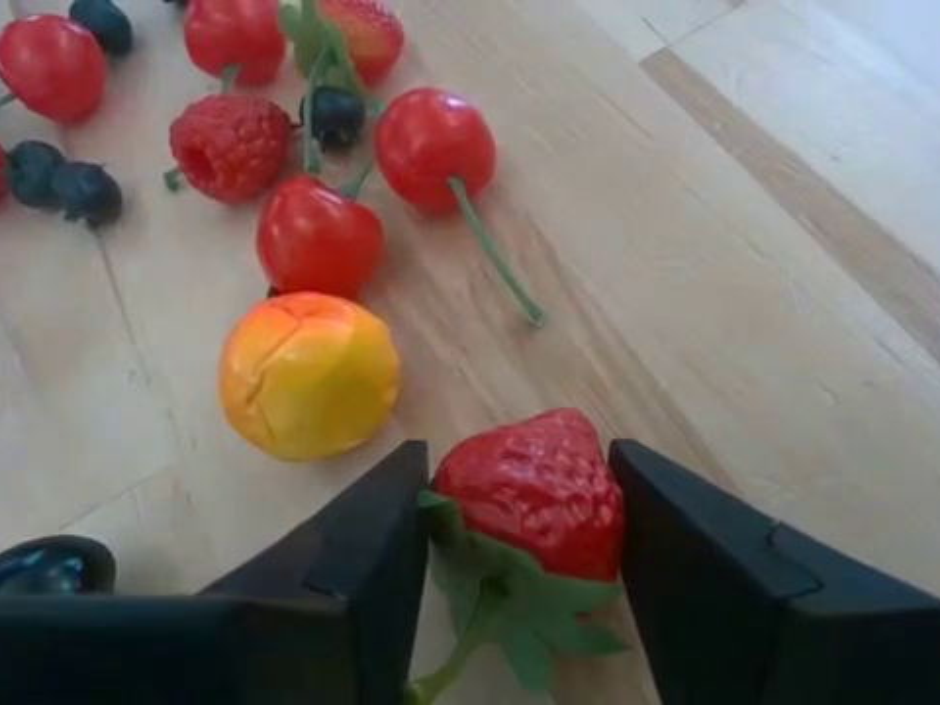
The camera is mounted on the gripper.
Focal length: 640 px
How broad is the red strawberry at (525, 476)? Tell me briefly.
About 2.2 cm.
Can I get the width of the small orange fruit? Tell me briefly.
Approximately 3.0 cm.
